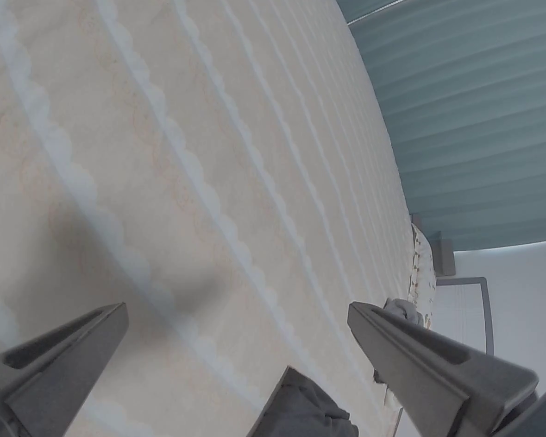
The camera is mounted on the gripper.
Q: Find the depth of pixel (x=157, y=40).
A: About 144mm
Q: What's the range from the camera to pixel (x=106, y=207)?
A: About 117mm
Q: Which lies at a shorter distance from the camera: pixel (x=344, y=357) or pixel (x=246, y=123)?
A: Pixel (x=246, y=123)
